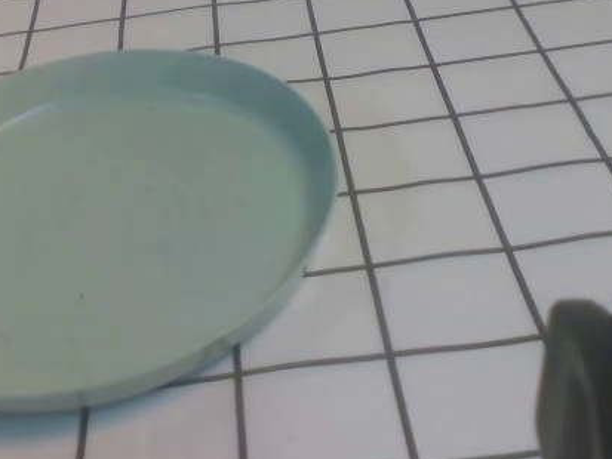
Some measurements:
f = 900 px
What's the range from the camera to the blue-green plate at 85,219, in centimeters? 34.6 centimetres
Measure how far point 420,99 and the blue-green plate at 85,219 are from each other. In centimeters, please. 15.1 centimetres
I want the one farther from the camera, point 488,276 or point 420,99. point 420,99
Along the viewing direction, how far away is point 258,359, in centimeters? 29.0 centimetres
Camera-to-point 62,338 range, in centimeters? 30.2 centimetres
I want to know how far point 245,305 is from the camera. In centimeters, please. 30.4 centimetres
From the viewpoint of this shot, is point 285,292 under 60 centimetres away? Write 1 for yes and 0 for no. 1
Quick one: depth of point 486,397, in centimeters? 27.1 centimetres
